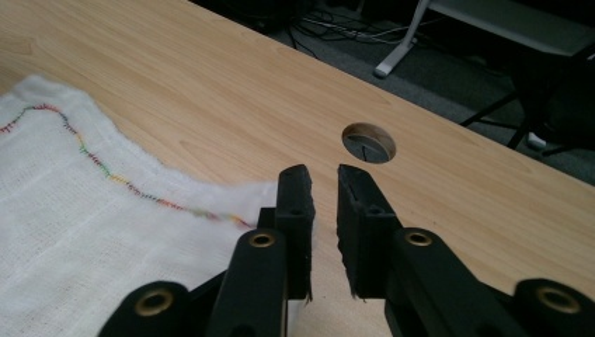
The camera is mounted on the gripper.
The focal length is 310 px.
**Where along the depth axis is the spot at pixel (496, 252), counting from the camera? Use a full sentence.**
The distance from the camera to the spot at pixel (496, 252) is 0.220 m.

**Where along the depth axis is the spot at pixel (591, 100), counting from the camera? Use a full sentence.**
The distance from the camera to the spot at pixel (591, 100) is 0.852 m.

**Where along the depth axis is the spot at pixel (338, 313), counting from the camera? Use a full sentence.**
The distance from the camera to the spot at pixel (338, 313) is 0.177 m.

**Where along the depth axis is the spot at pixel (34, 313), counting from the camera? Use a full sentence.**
The distance from the camera to the spot at pixel (34, 313) is 0.153 m.

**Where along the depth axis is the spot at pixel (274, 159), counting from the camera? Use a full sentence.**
The distance from the camera to the spot at pixel (274, 159) is 0.242 m.

